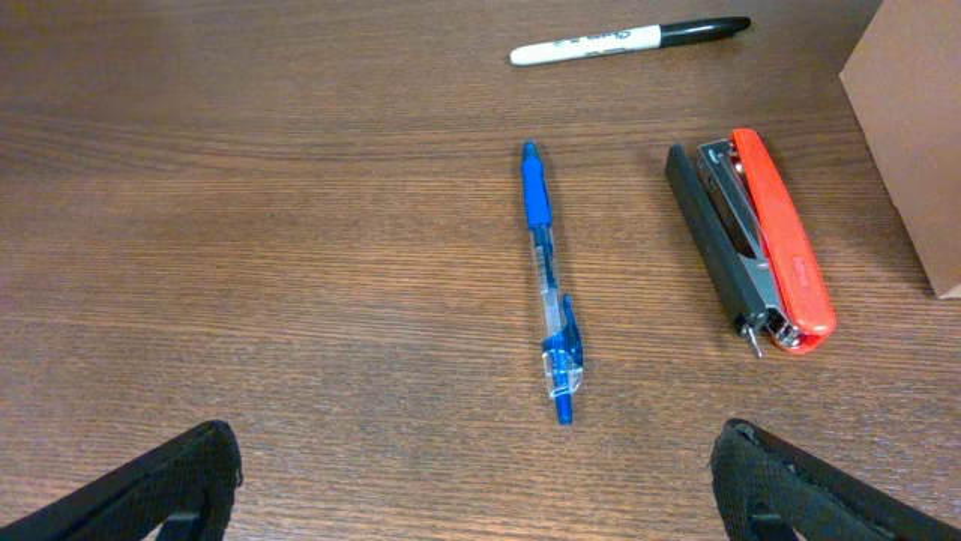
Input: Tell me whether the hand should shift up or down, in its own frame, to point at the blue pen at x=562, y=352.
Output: Down.
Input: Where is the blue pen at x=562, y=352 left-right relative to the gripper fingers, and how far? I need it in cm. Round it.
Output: 3 cm to the right.
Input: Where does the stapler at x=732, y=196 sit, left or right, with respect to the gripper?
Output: Right.
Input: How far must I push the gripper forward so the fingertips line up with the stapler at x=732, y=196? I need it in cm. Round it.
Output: Roughly 13 cm.
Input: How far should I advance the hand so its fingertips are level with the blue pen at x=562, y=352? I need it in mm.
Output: Roughly 88 mm.
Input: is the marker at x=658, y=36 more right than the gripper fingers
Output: Yep.
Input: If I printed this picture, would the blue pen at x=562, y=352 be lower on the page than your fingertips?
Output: Nope.
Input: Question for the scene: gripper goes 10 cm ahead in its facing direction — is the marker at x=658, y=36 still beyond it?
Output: Yep.
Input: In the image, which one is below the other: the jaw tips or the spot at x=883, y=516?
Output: The spot at x=883, y=516.
